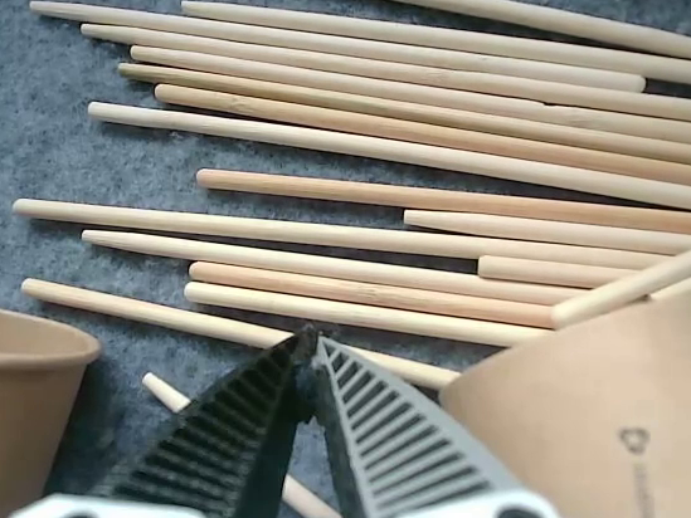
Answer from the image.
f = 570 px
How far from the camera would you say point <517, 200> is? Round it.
15 centimetres
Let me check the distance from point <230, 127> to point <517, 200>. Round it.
8 centimetres
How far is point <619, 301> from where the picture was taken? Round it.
14 centimetres
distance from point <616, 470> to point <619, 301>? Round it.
6 centimetres
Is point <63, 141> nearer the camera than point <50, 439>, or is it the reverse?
point <50, 439>
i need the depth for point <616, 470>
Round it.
8 centimetres
